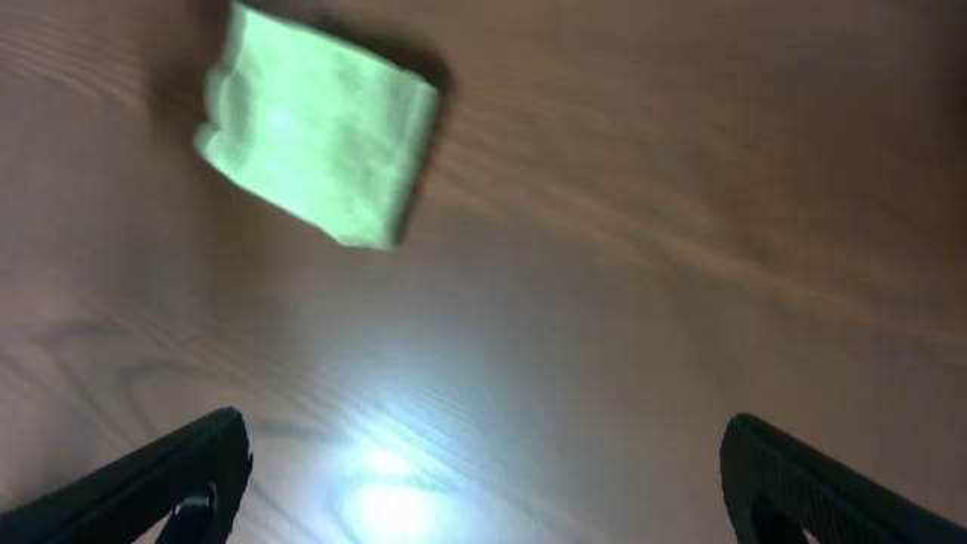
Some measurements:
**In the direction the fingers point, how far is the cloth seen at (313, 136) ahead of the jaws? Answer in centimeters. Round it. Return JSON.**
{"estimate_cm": 26}

